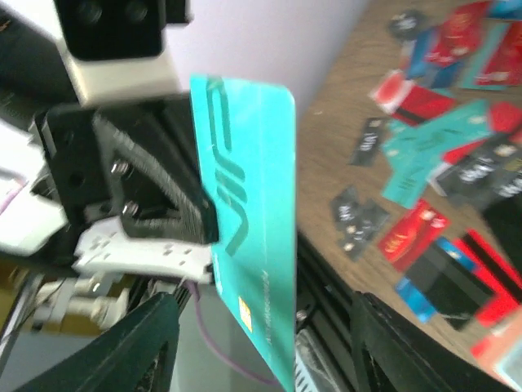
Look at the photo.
Question: As the image shows it, is the black card seen at x=367, y=147 left or right of the teal credit card seen at x=243, y=118?
Answer: right

Question: On the screen, which way vertically is the black card seen at x=367, y=147 from the blue card seen at x=421, y=306? Up or down?
Answer: up

Question: quick one: does the blue card seen at x=421, y=306 move right or left to get to the teal credit card seen at x=243, y=118?
Answer: left

Question: To end up at the blue card seen at x=421, y=306, does the teal credit card seen at x=243, y=118 have to move farther from the camera or closer to it?
Answer: farther

Question: which direction in depth does the black card seen at x=367, y=147 travel to get to the teal credit card seen at x=243, y=118: farther from the camera or closer to it?
Answer: closer

Question: Down or up in the picture: which way must the blue card seen at x=421, y=306 go to end up at the teal credit card seen at x=243, y=118?
Answer: up

